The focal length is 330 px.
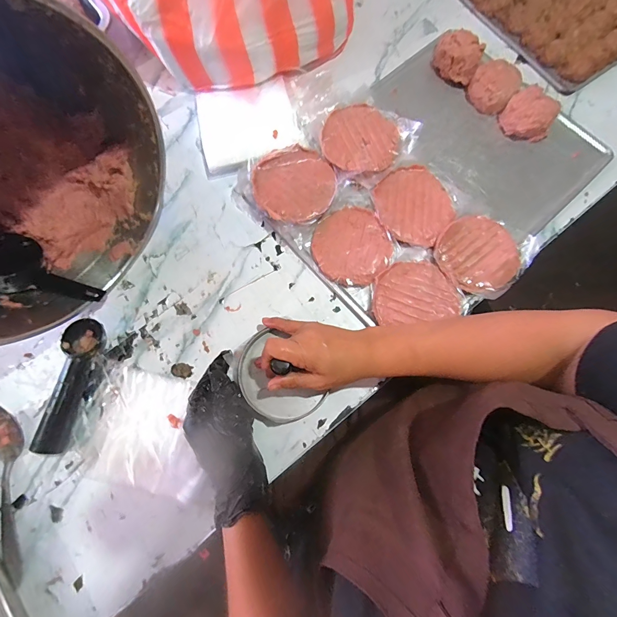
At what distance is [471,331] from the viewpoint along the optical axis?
34.0 centimetres

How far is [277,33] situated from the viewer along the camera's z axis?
0.464 metres

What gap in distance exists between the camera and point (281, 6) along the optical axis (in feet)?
1.450

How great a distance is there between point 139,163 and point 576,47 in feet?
2.215

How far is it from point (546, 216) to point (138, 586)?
0.691 metres

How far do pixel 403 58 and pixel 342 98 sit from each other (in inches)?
5.64

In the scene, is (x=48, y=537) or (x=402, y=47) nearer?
(x=48, y=537)

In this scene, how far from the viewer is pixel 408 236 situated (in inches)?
17.88

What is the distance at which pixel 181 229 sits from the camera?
1.516 feet

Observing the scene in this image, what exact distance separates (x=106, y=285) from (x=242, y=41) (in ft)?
1.227

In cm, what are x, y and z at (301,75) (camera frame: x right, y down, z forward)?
(-1.1, -35.2, 49.8)

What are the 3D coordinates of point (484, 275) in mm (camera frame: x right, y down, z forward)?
(230, -43, 430)

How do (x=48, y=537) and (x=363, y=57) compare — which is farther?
(x=363, y=57)

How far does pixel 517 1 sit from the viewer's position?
558 millimetres

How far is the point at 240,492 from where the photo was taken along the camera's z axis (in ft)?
1.048

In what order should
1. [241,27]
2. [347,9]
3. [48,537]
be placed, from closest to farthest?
[48,537] → [241,27] → [347,9]

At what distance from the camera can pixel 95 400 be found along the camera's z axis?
40.7 cm

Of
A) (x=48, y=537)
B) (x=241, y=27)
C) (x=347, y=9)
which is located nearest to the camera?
(x=48, y=537)

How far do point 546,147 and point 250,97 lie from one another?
44.0 cm

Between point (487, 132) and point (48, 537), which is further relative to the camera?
point (487, 132)

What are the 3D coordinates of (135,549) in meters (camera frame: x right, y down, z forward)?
(-0.197, 0.274, 0.375)

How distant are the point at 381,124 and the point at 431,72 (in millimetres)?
143

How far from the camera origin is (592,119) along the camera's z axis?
1.682 feet
